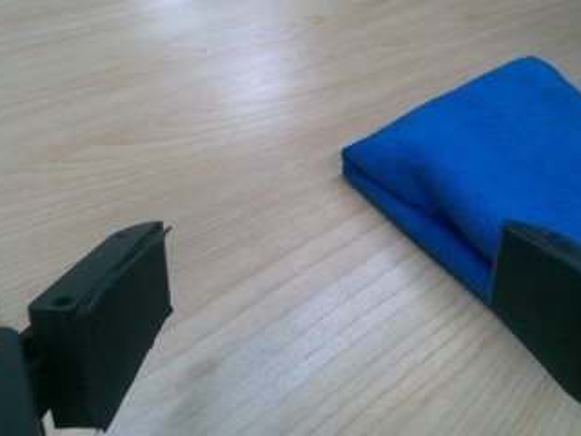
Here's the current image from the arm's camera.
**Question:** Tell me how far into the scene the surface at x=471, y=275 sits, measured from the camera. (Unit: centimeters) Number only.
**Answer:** 15.8

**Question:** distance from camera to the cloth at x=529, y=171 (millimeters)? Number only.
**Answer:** 188

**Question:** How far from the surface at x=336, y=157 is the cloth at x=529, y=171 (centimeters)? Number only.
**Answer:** 9.2

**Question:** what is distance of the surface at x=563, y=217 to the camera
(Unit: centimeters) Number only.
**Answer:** 17.5

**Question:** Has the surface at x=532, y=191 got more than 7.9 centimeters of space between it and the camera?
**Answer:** yes

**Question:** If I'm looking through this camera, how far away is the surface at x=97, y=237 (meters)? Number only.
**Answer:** 0.163

